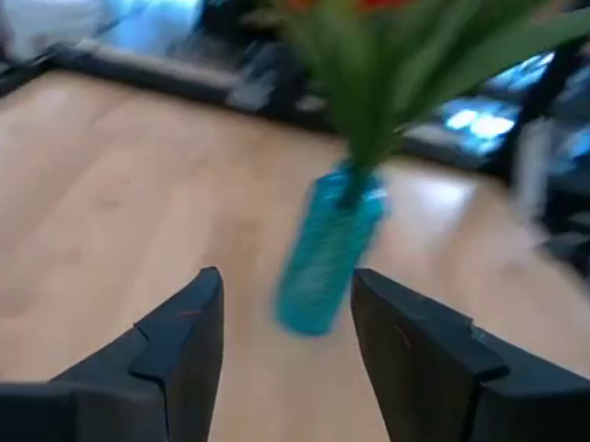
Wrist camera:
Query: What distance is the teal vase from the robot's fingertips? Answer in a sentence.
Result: Distance is 21.5 cm.
